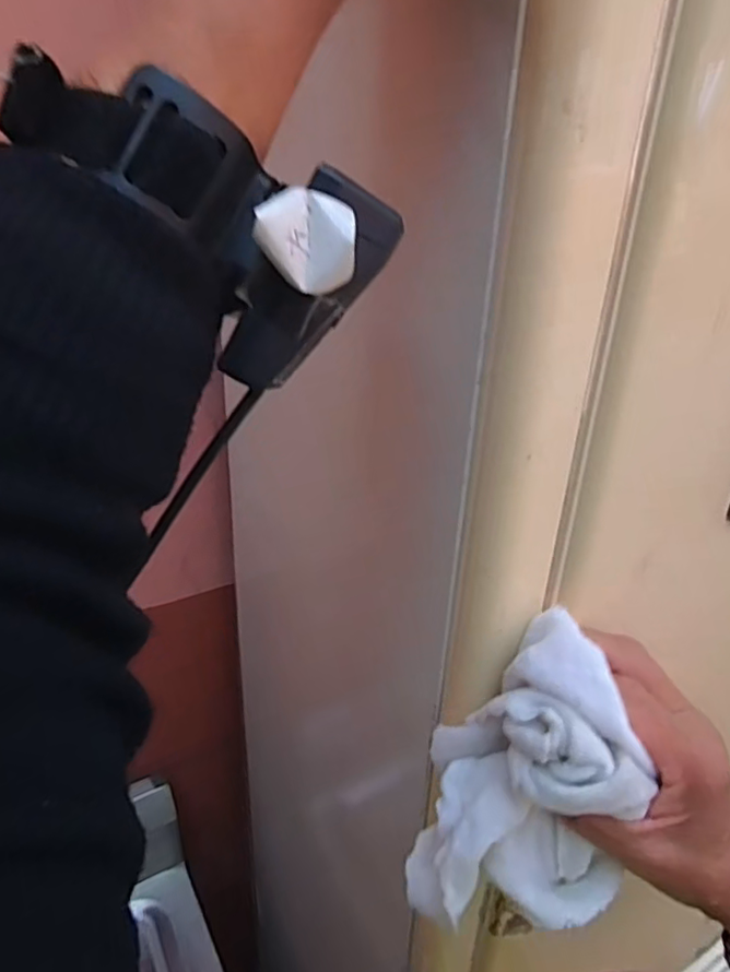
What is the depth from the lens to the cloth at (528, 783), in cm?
27.6
